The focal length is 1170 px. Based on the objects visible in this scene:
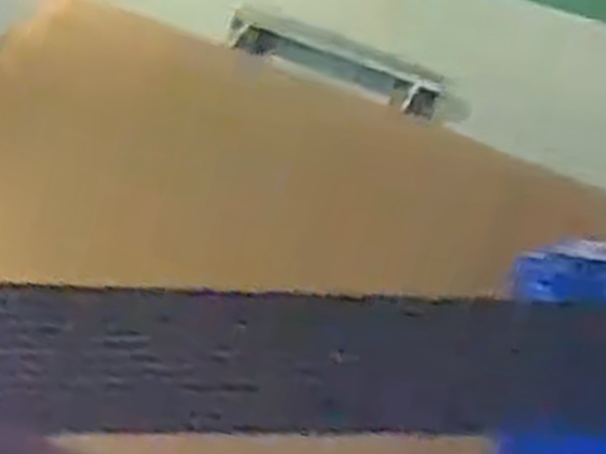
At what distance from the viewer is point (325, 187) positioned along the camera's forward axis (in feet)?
2.569

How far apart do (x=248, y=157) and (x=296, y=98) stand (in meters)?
0.050

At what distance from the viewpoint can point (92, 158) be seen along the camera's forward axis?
0.760m

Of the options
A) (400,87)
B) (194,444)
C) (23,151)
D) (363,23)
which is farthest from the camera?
(363,23)

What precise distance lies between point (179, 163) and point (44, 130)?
3.57 inches

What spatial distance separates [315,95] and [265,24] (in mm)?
185

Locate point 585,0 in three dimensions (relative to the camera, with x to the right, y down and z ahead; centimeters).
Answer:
(53.0, -42.5, 228.3)

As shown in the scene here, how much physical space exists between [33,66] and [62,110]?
0.108 ft

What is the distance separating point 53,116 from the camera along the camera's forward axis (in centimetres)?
74.5

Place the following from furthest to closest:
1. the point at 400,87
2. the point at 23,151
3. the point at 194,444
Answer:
the point at 400,87, the point at 194,444, the point at 23,151

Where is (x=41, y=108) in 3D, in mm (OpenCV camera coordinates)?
(-167, -76, 741)

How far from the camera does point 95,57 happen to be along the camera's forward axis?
2.445 feet

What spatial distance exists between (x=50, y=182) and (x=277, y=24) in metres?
0.266

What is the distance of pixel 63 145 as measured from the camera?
2.465 ft

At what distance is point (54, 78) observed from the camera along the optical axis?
740 millimetres

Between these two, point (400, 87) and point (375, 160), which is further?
point (400, 87)

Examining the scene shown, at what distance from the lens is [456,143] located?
774 mm

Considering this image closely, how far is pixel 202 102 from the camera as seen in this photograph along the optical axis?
0.765 meters

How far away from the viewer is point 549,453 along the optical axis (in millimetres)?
289

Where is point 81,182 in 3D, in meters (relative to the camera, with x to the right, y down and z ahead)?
(-0.145, -0.029, 0.760)

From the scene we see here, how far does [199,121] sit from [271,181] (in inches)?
2.46

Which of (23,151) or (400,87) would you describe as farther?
(400,87)
